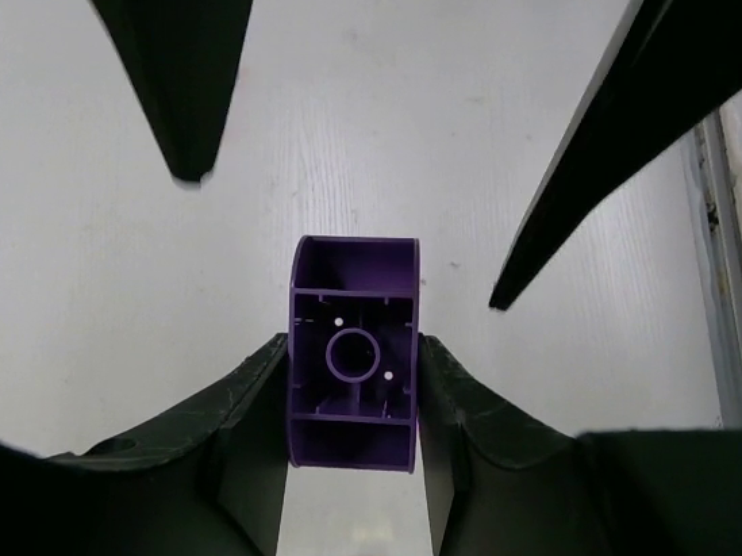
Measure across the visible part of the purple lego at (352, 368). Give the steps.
True size ≈ 6.2 cm
Endpoints: (351, 467), (355, 239)
Size in the image = √((355 − 351)² + (467 − 239)²) = 228 px
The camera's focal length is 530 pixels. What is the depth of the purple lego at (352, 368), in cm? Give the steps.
Distance = focal length × true size ÷ size in the image = 530 × 6.2 ÷ 228 = 14.4 cm
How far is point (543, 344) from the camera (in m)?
0.397
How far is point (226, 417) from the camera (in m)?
0.088
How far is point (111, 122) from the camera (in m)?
0.460
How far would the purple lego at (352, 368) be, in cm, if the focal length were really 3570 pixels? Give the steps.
Distance = focal length × true size ÷ size in the image = 3570 × 6.2 ÷ 228 = 97.1 cm
